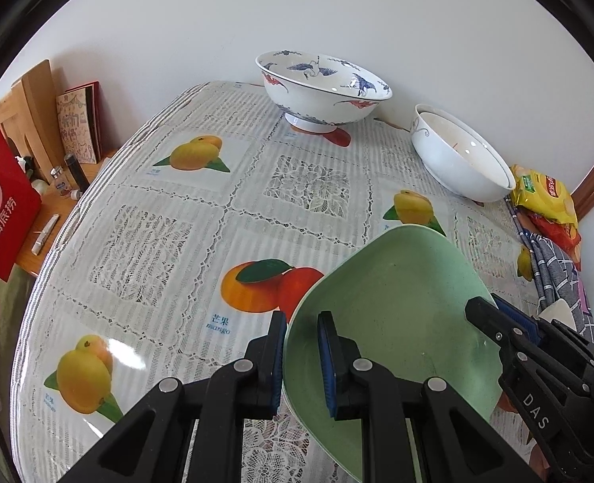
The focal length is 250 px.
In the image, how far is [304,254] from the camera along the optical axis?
0.20 m

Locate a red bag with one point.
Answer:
(6, 207)

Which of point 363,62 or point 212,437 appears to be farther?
point 363,62

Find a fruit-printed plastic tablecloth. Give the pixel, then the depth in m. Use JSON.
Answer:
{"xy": [154, 234], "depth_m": 0.180}

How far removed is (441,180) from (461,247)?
4.11 inches

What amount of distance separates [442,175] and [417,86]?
0.643 feet

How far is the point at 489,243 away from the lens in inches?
10.17

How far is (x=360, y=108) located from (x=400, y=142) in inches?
5.61

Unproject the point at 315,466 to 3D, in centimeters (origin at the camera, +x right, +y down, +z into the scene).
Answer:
(1.2, 14.6, 10.9)

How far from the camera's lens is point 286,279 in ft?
0.60

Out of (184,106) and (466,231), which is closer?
(466,231)

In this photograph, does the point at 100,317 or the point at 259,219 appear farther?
the point at 259,219

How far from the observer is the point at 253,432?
118mm

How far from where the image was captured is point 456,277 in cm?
14.2

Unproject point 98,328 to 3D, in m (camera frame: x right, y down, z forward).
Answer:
(-0.150, 0.061, 0.129)

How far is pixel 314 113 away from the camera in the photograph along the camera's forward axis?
251 mm

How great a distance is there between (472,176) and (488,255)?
0.10 meters

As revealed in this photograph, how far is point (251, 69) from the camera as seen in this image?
0.35 metres

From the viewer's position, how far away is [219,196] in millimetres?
213
